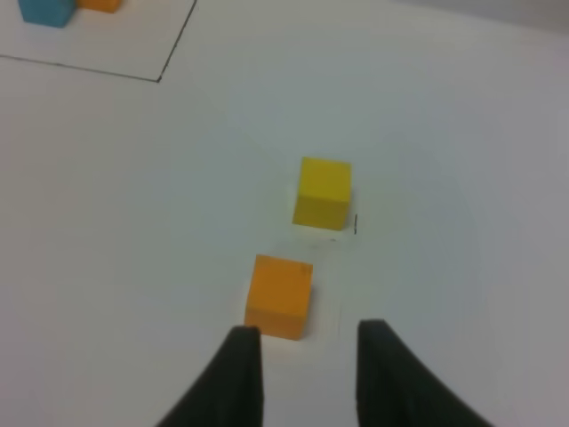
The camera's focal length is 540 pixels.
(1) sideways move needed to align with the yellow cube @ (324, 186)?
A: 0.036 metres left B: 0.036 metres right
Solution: B
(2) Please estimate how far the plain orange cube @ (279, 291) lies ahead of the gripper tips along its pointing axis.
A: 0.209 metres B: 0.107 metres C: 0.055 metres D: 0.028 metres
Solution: A
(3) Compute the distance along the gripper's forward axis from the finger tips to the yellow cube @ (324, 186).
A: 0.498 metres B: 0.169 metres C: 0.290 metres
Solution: C
